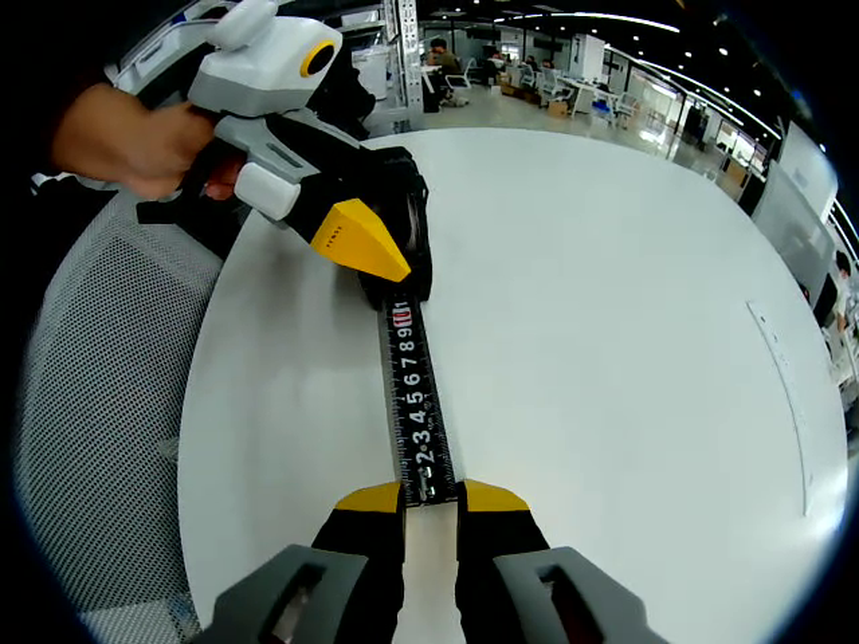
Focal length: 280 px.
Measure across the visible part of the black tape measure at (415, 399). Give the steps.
Real size: about 2.2 cm
Endpoints: (389, 404), (438, 396)
Apparent size = sqrt((438 - 389)^2 + (404 - 396)^2) = 50 px
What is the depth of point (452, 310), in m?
0.176
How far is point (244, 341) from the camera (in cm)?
17.6
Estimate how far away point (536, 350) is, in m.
0.158
